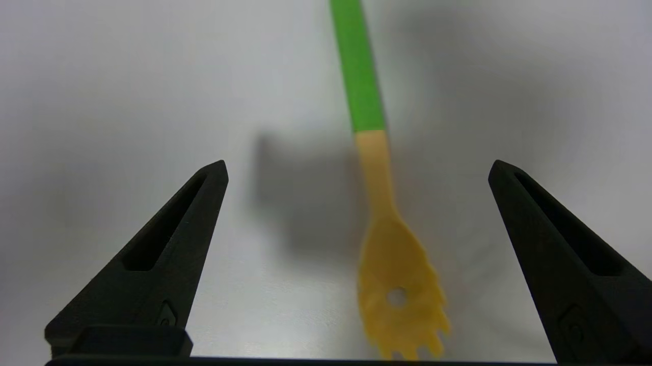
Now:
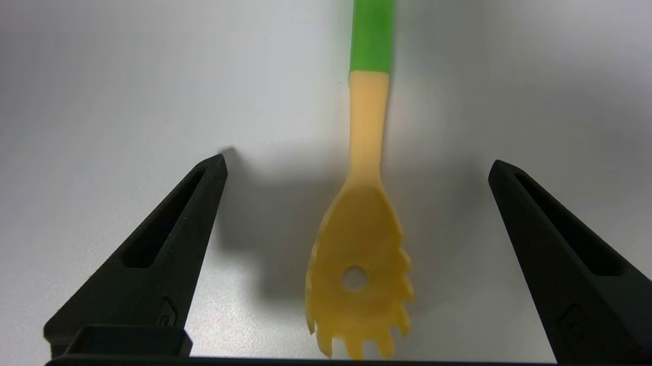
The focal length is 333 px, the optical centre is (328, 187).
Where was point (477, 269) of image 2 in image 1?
[497, 267]
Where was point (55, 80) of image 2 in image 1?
[130, 194]
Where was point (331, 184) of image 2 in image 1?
[356, 224]
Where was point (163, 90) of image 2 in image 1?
hidden
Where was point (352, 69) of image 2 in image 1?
[354, 130]
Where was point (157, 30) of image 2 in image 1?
[195, 137]
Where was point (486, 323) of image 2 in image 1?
[518, 312]
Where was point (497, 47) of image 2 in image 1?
[466, 78]
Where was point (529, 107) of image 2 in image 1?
[506, 119]
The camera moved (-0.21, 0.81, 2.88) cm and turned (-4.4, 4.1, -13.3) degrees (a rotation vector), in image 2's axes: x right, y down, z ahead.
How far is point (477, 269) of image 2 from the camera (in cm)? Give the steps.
Match in image 1: (497, 267)
Lens distortion: small
Corrected for the turn = (497, 267) rotated by (4.4, -4.1, 13.3) degrees = (447, 271)
Shift in x = 447 - 477 = -30 px
Pixels from centre = 447 - 328 = 119 px
Depth = (focal length × move right - pixels from centre × move ahead) / shift = (333 × (-0.21) - 119 × 2.88) / (-30) = (-69.93 - 342.72) / (-30) = -412.65 / (-30) = 13.8 cm
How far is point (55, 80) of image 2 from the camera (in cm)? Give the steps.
Match in image 1: (130, 194)
Lens distortion: small
Corrected for the turn = (130, 194) rotated by (4.4, -4.1, 13.3) degrees = (102, 117)
Shift in x = 102 - 55 = 47 px
Pixels from centre = 102 - 328 = -226 px
Depth = (focal length × move right - pixels from centre × move ahead) / shift = (333 × (-0.21) - (-226) × 2.88) / 47 = (-69.93 - (-650.88)) / 47 = 580.95 / 47 = 12.4 cm
